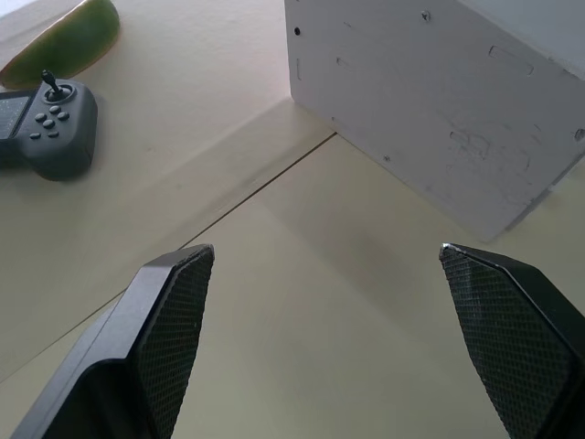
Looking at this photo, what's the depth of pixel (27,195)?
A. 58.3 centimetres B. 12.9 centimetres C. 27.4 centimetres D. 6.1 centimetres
C.
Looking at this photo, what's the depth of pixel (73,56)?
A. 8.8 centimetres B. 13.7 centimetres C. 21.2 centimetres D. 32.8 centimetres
D.
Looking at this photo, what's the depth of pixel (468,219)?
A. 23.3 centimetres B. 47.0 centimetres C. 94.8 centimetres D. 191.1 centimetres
A.
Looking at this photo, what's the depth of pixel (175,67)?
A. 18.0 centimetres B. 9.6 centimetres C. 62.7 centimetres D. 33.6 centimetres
D.
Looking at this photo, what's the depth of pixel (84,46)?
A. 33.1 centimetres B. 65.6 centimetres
A.
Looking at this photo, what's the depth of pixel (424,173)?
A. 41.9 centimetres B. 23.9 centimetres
B.
